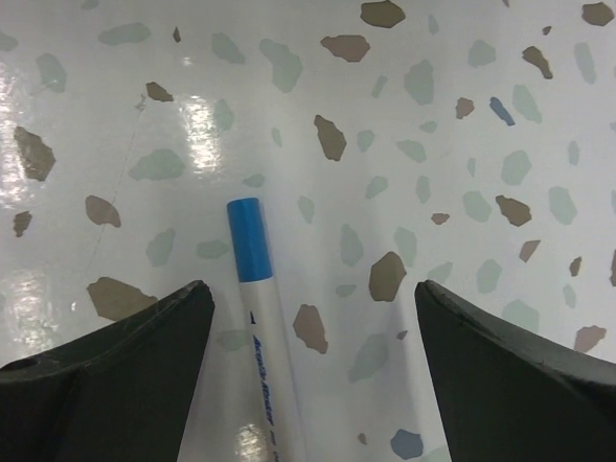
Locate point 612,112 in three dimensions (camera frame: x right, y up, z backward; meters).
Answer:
(0.155, 0.060, -0.205)

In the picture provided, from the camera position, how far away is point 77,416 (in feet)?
0.22

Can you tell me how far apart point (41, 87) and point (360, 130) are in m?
0.12

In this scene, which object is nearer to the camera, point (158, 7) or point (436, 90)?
point (158, 7)

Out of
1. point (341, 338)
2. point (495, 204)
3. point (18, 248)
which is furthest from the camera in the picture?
point (495, 204)

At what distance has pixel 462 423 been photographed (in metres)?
0.10

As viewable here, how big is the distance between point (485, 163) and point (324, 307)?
3.88 inches

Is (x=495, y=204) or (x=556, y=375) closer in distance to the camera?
(x=556, y=375)

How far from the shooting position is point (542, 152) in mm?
194

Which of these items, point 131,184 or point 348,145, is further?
point 348,145

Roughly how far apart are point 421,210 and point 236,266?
82mm

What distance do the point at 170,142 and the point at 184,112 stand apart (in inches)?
0.50

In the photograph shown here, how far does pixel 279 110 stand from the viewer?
164 millimetres

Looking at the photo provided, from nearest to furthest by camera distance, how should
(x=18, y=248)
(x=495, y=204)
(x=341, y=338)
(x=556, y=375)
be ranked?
(x=556, y=375)
(x=18, y=248)
(x=341, y=338)
(x=495, y=204)

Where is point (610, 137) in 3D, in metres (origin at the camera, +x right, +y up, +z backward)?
(0.153, 0.047, -0.204)

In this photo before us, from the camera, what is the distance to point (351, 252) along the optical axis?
168 mm

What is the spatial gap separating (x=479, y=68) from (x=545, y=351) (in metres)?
0.15

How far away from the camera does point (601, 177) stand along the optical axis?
20.2cm

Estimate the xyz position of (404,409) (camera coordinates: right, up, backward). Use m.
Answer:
(0.041, -0.075, -0.170)

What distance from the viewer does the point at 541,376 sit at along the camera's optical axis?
6.6cm

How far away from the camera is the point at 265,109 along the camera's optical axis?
16.3 cm

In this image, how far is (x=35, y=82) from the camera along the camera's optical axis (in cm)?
14.4

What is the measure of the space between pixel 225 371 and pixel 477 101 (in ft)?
0.52
